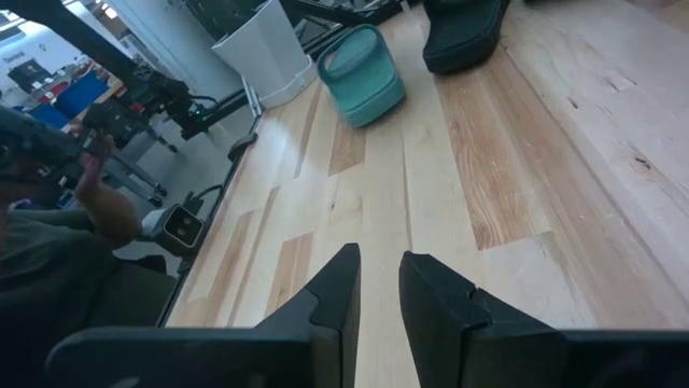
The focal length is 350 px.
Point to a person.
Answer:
[54,216]

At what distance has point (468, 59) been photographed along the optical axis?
36.1cm

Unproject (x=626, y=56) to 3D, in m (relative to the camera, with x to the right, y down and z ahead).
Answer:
(0.216, -0.106, 0.265)

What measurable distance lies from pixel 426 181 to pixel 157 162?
12.434 ft

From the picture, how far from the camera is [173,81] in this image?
30.94 inches

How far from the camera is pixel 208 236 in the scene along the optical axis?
0.440 meters

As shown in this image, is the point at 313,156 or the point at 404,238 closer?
the point at 404,238

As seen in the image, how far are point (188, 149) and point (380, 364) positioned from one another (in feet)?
13.262

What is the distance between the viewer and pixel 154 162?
3507 mm

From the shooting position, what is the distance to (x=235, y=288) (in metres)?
0.335

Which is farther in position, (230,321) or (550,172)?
(230,321)

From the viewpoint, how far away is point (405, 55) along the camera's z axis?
1.601 feet

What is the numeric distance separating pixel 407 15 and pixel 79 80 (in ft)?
10.802

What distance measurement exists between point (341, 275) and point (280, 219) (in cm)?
30.2

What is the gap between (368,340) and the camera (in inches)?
8.67

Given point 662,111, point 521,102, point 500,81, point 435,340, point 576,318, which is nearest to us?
point 435,340

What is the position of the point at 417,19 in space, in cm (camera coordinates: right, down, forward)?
(11.6, -27.9, 55.5)

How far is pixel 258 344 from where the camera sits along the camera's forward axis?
35 mm
